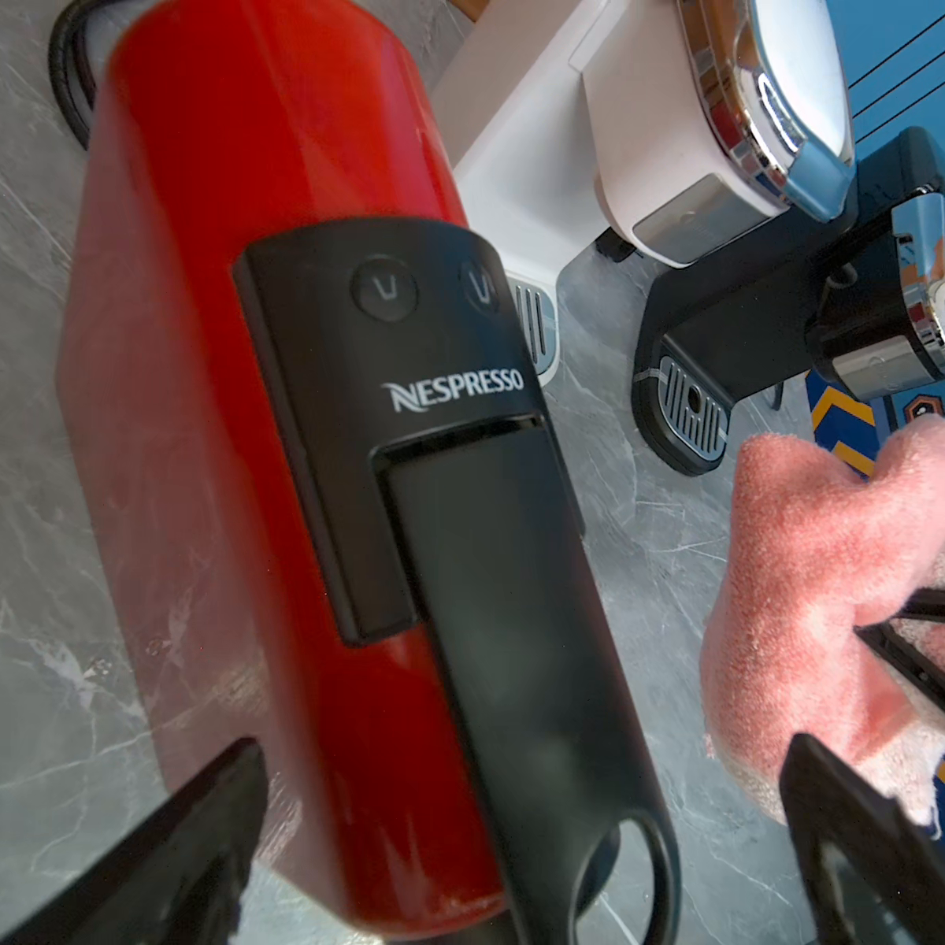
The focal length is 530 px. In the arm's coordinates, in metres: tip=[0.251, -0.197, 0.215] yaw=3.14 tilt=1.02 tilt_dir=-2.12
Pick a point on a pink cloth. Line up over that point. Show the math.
Pink cloth: pixel (841, 542)
Spot straight below the gripper: (529, 763)
Gap right in the picture ≈ 0.138 m
Gap up in the picture ≈ 0.054 m
Picture right, in the arm's axes = (cos(yaw), sin(yaw)) = (cos(3.14), sin(3.14)) = (-1.000, 0.002)
Picture up, in the arm's axes = (-sin(yaw), cos(yaw)) = (-0.002, -1.000)
Move = gap right × picture right + gap up × picture up = 0.138 × (-1.000, 0.002) + 0.054 × (-0.002, -1.000) = (-0.138, -0.054) m
New position = tip + move = (0.251, -0.197) + (-0.138, -0.054) = (0.113, -0.251) m
Distance to move = √((-0.138)² + (-0.054)²) = 0.148 m
Lined up to begin with (within 0.02 m)? 0.148 ≥ 0.02, so no
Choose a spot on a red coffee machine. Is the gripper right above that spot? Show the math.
Red coffee machine: pixel (321, 470)
Spot straight below the gripper: (529, 763)
Gap right in the picture ≈ -0.039 m
Gap up in the picture ≈ 0.047 m
Picture right, in the arm's axes = (cos(yaw), sin(yaw)) = (cos(3.14), sin(3.14)) = (-1.000, 0.002)
Picture up, in the arm's axes = (-sin(yaw), cos(yaw)) = (-0.002, -1.000)
Move = gap right × picture right + gap up × picture up = -0.039 × (-1.000, 0.002) + 0.047 × (-0.002, -1.000) = (0.039, -0.047) m
New position = tip + move = (0.251, -0.197) + (0.039, -0.047) = (0.290, -0.244) m
Distance to move = √(0.039² + (-0.047)²) = 0.061 m
Lined up (within 0.02 m)? 0.061 ≥ 0.02, so no
